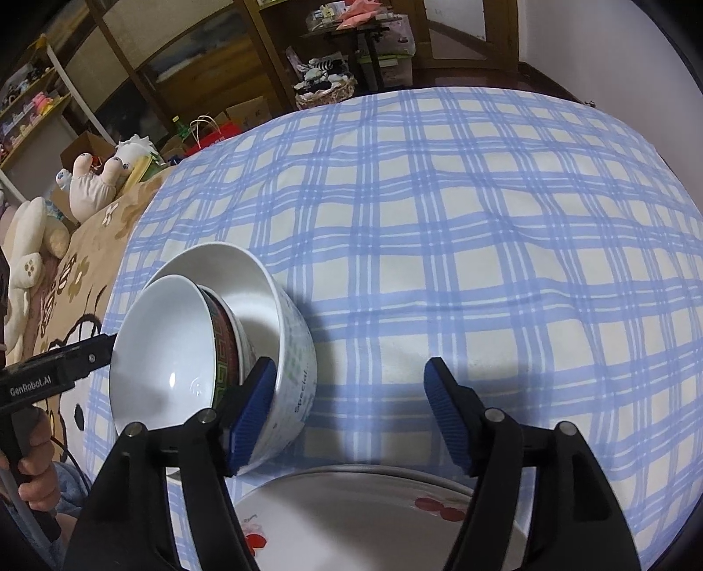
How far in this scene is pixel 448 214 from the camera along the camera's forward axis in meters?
0.18

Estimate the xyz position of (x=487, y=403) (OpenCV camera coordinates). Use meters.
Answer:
(0.074, 0.061, 0.124)

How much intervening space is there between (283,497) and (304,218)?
0.20 m

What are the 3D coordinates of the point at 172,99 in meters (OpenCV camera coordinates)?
(-0.971, -1.045, 0.946)

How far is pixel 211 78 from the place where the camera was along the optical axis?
905 mm

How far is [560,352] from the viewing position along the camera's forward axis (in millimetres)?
117

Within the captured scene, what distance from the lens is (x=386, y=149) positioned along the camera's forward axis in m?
0.24

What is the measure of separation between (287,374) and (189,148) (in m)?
1.11

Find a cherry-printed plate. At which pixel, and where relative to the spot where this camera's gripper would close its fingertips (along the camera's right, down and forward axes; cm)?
(374, 518), offset (1.1, 8.5, -2.3)

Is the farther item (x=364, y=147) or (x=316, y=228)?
(x=364, y=147)

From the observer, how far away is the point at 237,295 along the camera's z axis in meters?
0.18

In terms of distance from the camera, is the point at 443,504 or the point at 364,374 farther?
the point at 364,374

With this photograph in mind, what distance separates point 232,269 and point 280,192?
0.11m

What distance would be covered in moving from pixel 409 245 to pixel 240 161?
10.20 inches

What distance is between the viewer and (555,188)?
169 mm

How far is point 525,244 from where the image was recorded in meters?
0.15

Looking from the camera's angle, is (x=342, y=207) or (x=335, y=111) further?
(x=335, y=111)

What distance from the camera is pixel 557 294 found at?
0.431ft
